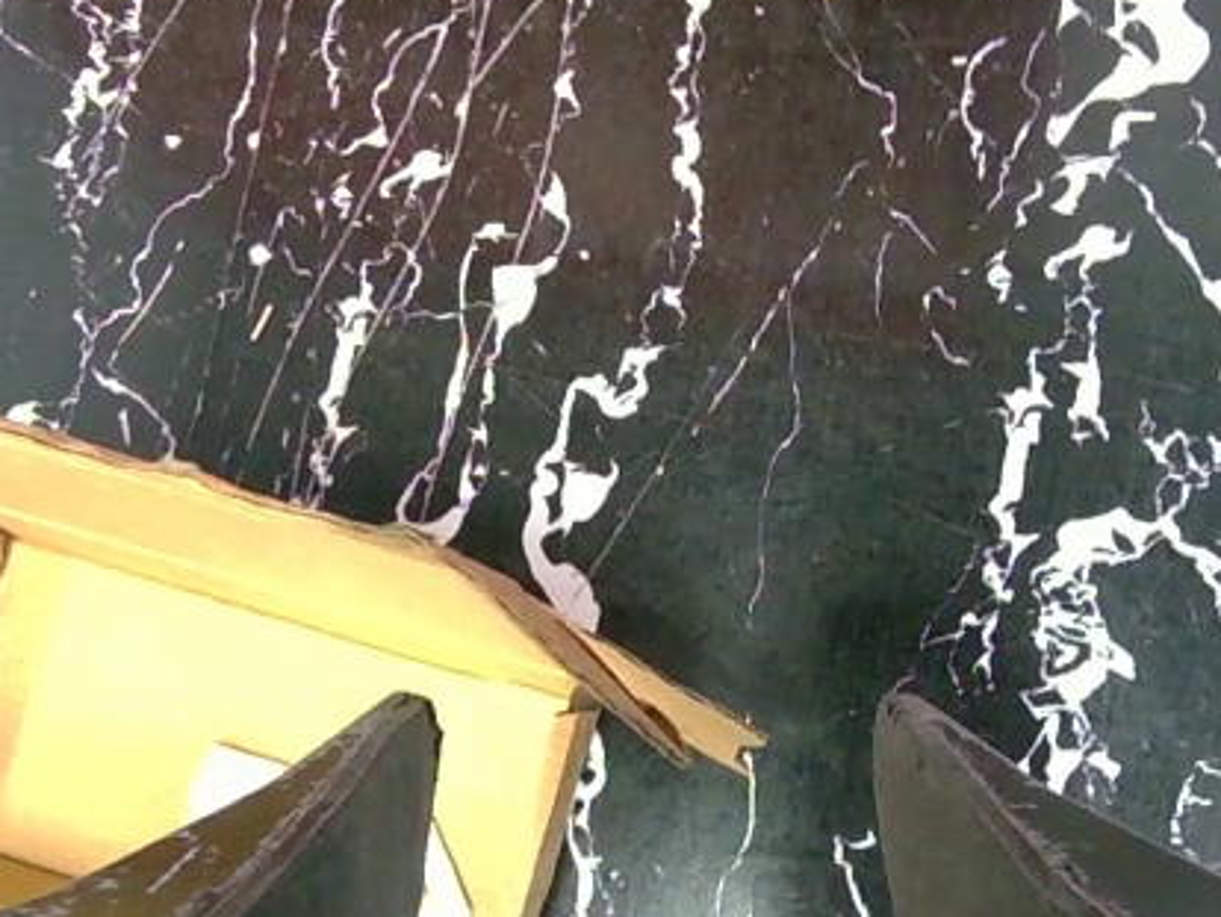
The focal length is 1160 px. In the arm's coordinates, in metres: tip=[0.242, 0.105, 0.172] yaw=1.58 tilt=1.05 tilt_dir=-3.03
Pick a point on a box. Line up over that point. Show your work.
Box: at (60, 620)
Spot straight below the gripper: (774, 754)
Gap right in the image ≈ -0.198 m
Gap up in the image ≈ 0.039 m
Image right, in the arm's axes = (cos(yaw), sin(yaw)) = (cos(1.58), sin(1.58)) = (-0.009, 1.000)
Image up, in the arm's axes = (-sin(yaw), cos(yaw)) = (-1.000, -0.009)
Move = gap right · image right + gap up · image up = -0.198 · (-0.009, 1.000) + 0.039 · (-1.000, -0.009) = (-0.037, -0.198) m
Target = tip + move = (0.242, 0.105) + (-0.037, -0.198) = (0.205, -0.093) m
Length of the move = √((-0.037)² + (-0.198)²) = 0.201 m
Lined up to begin with (within 0.02 m)? 0.201 ≥ 0.02, so no
